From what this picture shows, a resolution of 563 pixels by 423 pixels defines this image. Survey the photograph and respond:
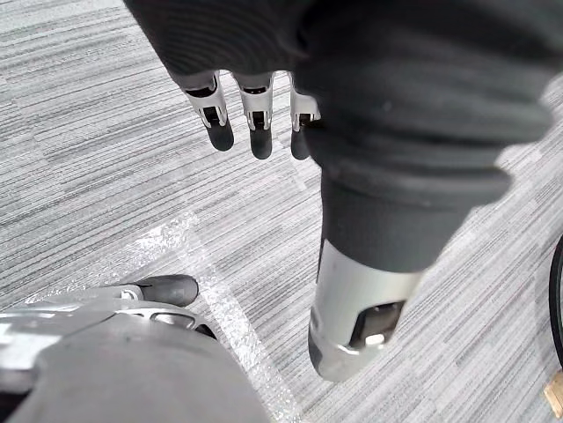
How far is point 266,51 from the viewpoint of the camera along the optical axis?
0.069 m

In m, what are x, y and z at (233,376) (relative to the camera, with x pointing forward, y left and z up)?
(0.156, 0.033, -0.092)

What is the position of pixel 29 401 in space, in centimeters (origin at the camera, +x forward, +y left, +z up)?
(10.2, 10.2, -7.1)

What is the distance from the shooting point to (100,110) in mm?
558

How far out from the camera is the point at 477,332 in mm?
754

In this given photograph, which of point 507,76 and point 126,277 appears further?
point 126,277

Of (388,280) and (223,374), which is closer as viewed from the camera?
(388,280)

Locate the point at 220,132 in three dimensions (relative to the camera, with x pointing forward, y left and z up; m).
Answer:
(0.172, 0.044, 0.056)

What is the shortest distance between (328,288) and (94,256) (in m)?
0.586

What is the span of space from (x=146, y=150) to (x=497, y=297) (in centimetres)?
102.7

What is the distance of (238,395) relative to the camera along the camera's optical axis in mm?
140

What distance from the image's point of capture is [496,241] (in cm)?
82.7

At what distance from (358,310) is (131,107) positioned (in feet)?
2.216

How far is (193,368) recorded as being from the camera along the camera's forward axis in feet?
0.460

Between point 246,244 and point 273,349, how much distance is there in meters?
0.237

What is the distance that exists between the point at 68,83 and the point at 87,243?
0.339 m

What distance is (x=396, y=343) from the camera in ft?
2.247

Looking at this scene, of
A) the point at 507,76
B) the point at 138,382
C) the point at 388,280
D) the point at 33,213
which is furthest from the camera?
the point at 33,213

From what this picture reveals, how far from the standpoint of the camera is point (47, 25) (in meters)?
0.558

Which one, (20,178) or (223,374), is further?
(20,178)

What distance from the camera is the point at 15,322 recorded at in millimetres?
152

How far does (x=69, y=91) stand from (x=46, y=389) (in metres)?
0.659

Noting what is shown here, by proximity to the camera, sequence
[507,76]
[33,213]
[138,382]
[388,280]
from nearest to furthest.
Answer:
1. [507,76]
2. [388,280]
3. [138,382]
4. [33,213]
